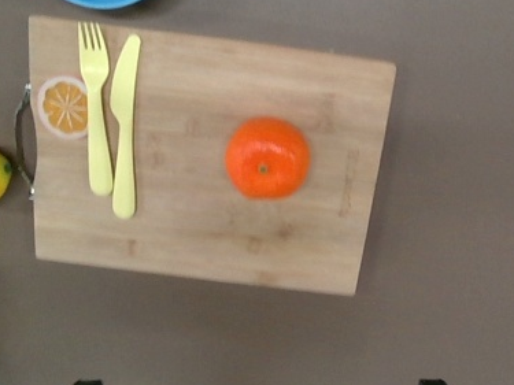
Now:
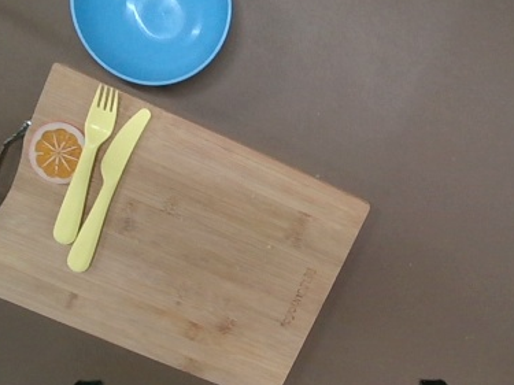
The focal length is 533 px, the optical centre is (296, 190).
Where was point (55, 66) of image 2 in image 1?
[31, 20]
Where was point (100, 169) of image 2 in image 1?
[111, 111]
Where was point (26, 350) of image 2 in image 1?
[108, 303]
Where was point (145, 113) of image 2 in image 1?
[135, 39]
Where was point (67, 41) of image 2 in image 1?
out of view
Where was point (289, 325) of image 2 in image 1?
[348, 213]
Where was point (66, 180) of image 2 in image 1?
[83, 132]
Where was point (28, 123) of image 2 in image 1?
[28, 88]
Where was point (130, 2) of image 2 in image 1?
out of view
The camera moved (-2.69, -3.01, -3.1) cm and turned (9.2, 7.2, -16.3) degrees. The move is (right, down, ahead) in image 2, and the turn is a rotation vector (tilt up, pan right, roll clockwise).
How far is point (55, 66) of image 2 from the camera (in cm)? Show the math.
Match in image 1: (31, 20)
Lens distortion: small
Without the rotation = (31, 20) rotated by (-9.2, -7.2, 16.3) degrees = (7, 24)
Parallax in x = 7 - 55 = -48 px
Pixels from centre = 7 - 296 = -289 px
Depth = (focal length × move right - pixels from centre × move ahead) / parallax = (533 × (-2.69) - (-289) × (-3.1)) / (-48) = (-1433.77 - 895.9) / (-48) = -2329.67 / (-48) = 48.5 cm
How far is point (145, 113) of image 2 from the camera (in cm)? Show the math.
Match in image 1: (135, 39)
Lens distortion: small
Without the rotation = (135, 39) rotated by (-9.2, -7.2, 16.3) degrees = (105, 75)
Parallax in x = 105 - 145 = -40 px
Pixels from centre = 105 - 296 = -191 px
Depth = (focal length × move right - pixels from centre × move ahead) / parallax = (533 × (-2.69) - (-191) × (-3.1)) / (-40) = (-1433.77 - 592.1) / (-40) = -2025.87 / (-40) = 50.6 cm
